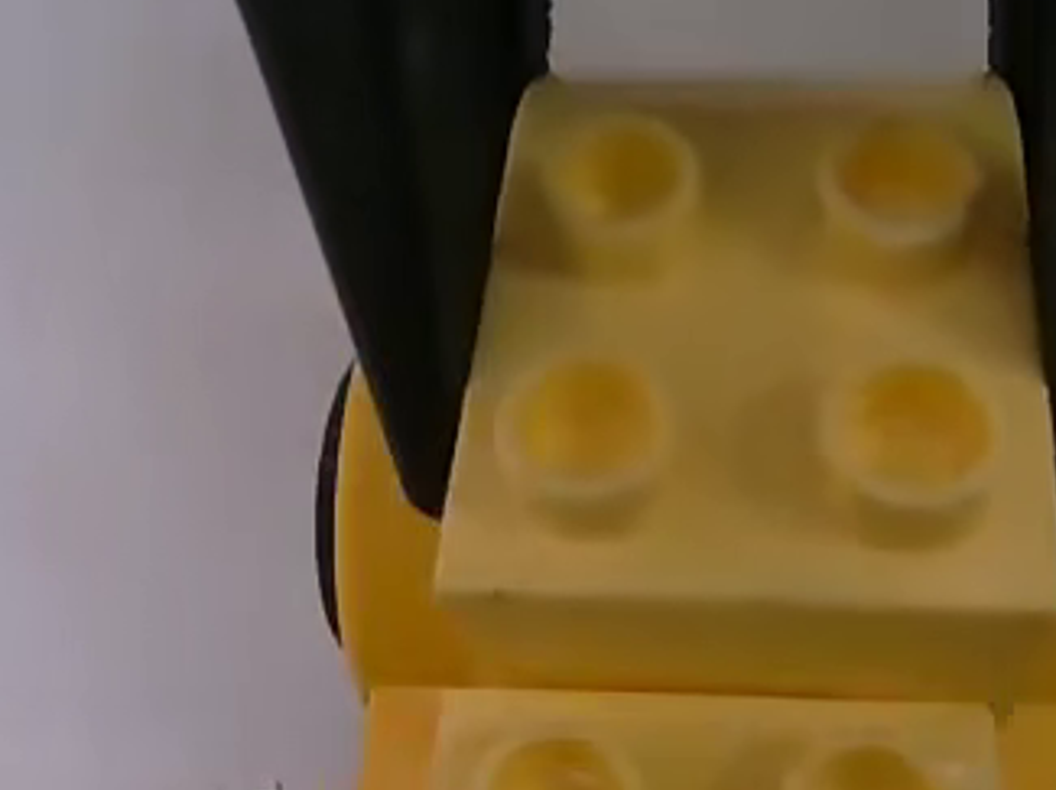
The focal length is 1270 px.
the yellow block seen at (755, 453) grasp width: 32 millimetres
